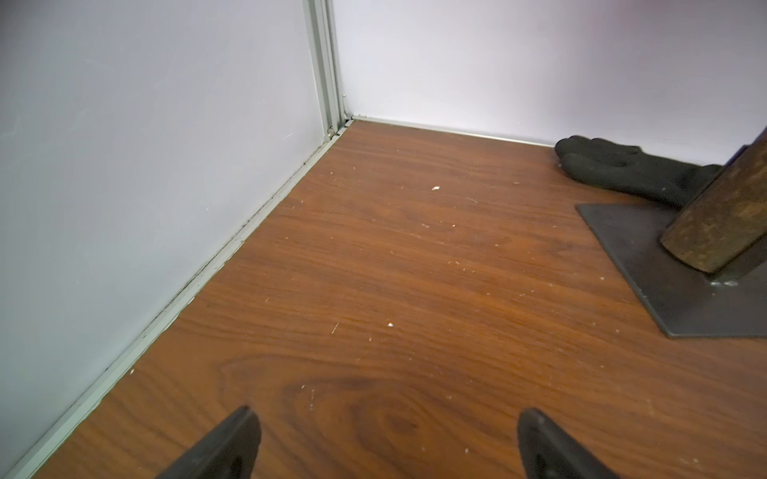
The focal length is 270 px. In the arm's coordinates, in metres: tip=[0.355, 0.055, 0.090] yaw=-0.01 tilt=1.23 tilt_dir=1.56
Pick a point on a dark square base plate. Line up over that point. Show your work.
Dark square base plate: at (693, 308)
Where the gripper would land: (384, 458)
Error right in the picture ~ 0.240 m
Error up in the picture ~ 0.089 m
Picture right, in the arm's axes = (cos(yaw), sin(yaw)) = (cos(-0.01), sin(-0.01)) = (1.000, -0.010)
Picture up, in the arm's axes = (-sin(yaw), cos(yaw)) = (0.010, 1.000)
Move = error right * picture right + error up * picture up = 0.240 * (1.000, -0.010) + 0.089 * (0.010, 1.000) = (0.241, 0.087) m
Target = tip + move = (0.355, 0.055) + (0.241, 0.087) = (0.596, 0.142) m
Distance to move = sqrt(0.241**2 + 0.087**2) = 0.256 m
Lined up before moving (within 0.02 m)? 0.256 >= 0.02, so no
